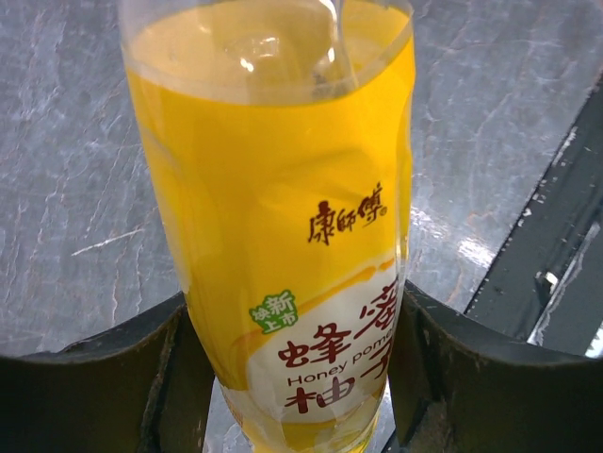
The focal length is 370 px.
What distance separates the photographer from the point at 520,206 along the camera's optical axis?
1.129 ft

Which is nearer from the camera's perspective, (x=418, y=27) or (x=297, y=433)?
(x=297, y=433)

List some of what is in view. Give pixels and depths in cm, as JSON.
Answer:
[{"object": "yellow juice bottle", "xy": [273, 189], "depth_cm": 6.3}]

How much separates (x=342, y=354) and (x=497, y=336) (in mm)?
35

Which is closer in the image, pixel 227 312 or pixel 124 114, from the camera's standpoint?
pixel 227 312

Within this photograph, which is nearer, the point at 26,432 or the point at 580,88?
the point at 26,432

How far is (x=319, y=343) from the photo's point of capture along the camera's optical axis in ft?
0.27

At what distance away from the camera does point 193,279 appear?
0.08 m

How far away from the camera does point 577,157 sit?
0.35m

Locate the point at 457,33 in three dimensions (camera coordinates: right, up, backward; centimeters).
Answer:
(14.3, 18.4, -34.7)

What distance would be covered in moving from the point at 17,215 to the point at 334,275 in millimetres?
371

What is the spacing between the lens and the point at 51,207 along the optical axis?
1.085 ft

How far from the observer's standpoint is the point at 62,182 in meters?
0.33

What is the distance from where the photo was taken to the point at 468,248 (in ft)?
1.12

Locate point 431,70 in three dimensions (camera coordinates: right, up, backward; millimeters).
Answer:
(118, 148, -345)

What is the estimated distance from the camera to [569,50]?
35.0 centimetres
